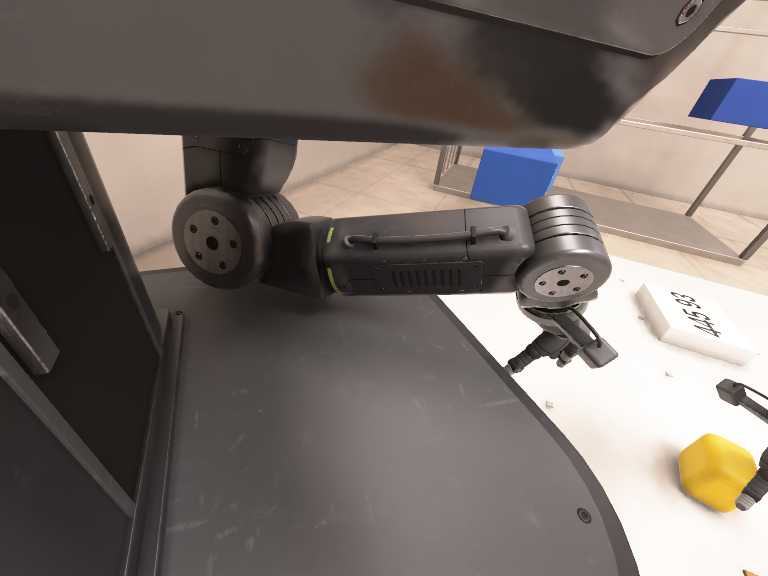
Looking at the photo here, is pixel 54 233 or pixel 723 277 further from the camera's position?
pixel 723 277

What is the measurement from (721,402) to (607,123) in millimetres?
885

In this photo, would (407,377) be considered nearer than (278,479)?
No

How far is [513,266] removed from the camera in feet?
0.81

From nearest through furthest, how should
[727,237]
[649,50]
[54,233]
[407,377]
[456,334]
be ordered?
[649,50], [54,233], [407,377], [456,334], [727,237]

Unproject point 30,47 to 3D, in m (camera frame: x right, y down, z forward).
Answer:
(-0.039, -0.027, 0.035)

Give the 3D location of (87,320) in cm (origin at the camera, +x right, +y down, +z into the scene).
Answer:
(-14.0, 1.5, 14.6)

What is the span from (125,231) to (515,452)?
3.136 feet

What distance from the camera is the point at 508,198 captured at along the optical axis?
0.83 m

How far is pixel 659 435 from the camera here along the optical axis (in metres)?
0.55

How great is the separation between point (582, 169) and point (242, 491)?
272.6cm

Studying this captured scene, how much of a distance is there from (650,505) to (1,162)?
0.72 m

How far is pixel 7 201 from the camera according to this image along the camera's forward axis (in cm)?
10.8

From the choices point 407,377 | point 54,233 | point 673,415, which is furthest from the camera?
point 673,415

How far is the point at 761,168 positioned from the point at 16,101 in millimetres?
3091

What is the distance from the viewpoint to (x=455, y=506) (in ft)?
0.64

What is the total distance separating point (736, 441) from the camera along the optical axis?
56.1 cm

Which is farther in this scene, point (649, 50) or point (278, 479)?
point (278, 479)

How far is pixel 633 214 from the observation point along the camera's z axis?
1.62m

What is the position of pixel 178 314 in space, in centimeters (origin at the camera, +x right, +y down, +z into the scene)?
(-19.4, 2.5, 29.2)

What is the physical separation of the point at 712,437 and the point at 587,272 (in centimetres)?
48.2

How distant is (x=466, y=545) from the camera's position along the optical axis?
0.18 m

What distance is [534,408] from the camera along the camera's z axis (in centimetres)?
26.1
